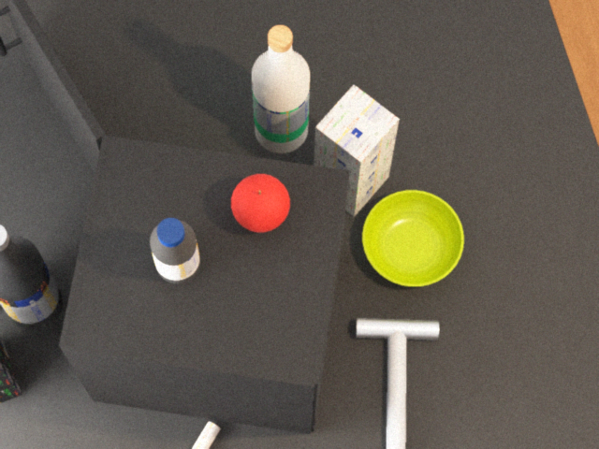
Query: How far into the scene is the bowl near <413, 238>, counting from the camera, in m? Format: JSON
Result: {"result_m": 2.08}
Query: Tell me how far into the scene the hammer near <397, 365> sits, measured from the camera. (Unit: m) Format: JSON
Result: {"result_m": 2.00}
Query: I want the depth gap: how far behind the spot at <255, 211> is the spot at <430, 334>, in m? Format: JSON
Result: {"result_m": 0.29}
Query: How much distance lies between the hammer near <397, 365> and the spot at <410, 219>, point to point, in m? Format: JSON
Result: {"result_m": 0.22}
